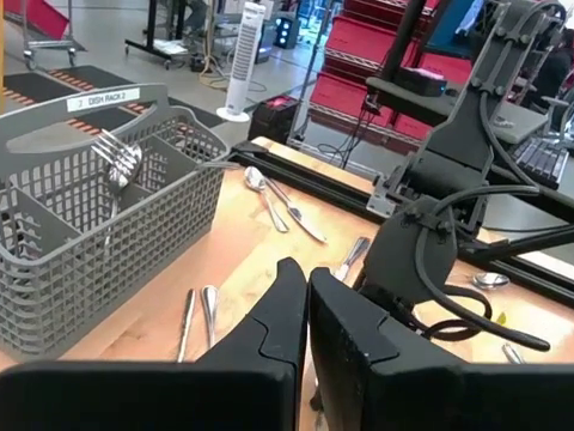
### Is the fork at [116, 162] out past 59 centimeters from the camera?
Nope.

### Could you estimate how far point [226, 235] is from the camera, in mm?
Maybe 592 millimeters.

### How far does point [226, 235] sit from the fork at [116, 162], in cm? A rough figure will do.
~21 centimeters

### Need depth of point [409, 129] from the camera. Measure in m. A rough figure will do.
Close to 2.34 meters.

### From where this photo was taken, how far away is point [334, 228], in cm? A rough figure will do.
69 centimeters from the camera.

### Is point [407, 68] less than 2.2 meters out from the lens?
Yep.

